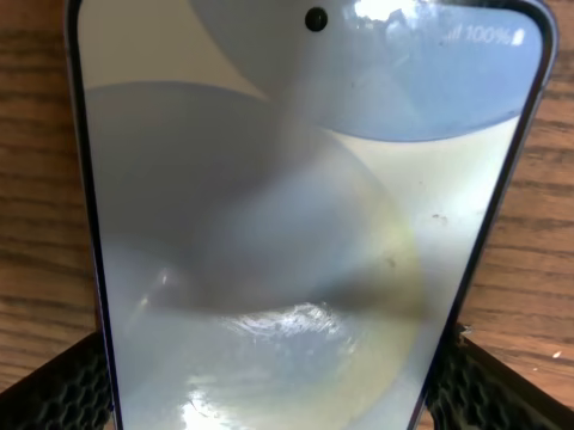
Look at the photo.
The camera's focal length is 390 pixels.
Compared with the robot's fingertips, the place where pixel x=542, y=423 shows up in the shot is lower.
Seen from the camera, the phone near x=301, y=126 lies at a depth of 6 centimetres.
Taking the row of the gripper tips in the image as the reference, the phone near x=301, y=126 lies above it.
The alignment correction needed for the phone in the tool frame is 1 centimetre to the right and 6 centimetres up.
